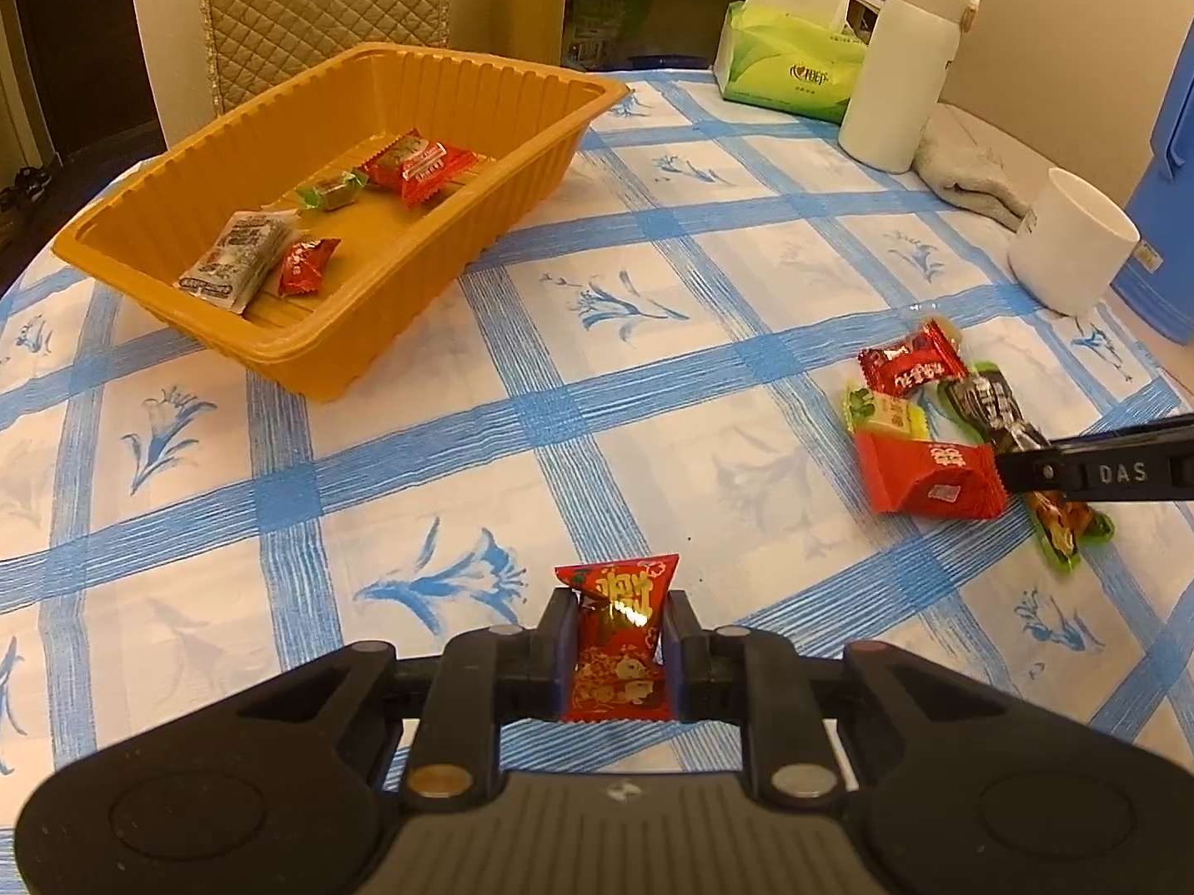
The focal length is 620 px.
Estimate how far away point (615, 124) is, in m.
0.426
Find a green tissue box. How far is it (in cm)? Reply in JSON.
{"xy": [785, 62], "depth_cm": 44.6}
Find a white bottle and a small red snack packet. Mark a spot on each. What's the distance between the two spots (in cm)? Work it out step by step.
White bottle: at (902, 65), depth ≈ 37.2 cm
Small red snack packet: at (620, 629), depth ≈ 14.1 cm
Gap across the image ≈ 39.8 cm
Depth gap = 37.2 − 14.1 = 23.1 cm
Distance = √(gap across the image² + depth gap²) = √(39.8² + 23.1²) = 46.0 cm
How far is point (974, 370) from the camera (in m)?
0.279
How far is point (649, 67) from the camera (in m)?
1.091
